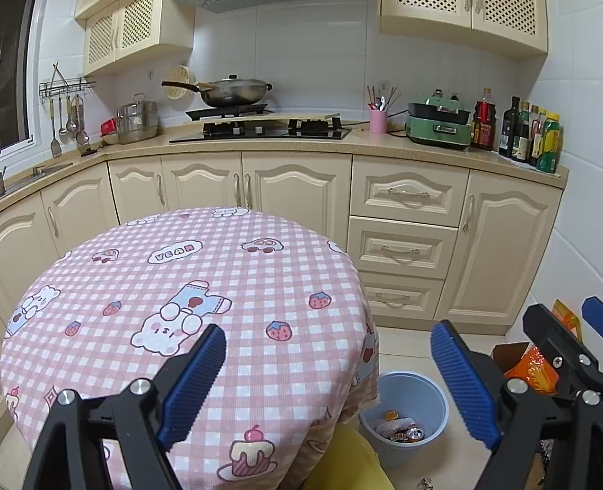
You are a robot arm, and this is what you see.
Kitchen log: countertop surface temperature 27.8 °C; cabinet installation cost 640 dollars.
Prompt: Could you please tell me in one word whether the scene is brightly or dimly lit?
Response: Brightly

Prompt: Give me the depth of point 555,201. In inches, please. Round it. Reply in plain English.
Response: The depth of point 555,201 is 30in.

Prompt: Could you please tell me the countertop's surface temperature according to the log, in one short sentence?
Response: The log gives the countertop's surface temperature as 27.8 °C.

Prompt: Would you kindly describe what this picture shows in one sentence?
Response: It shows a kitchen with cream cabinets, a stove with a pan on it, a table covered by a pink checked cloth, and a blue bin on the floor, with dark gripper fingers with blue pads in the foreground.

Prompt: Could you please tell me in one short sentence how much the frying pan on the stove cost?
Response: I'm afraid the photo can't tell us what the pan cost.

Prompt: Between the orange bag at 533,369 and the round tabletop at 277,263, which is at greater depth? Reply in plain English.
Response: For the orange bag at 533,369 versus the round tabletop at 277,263, the deeper object is the orange bag.

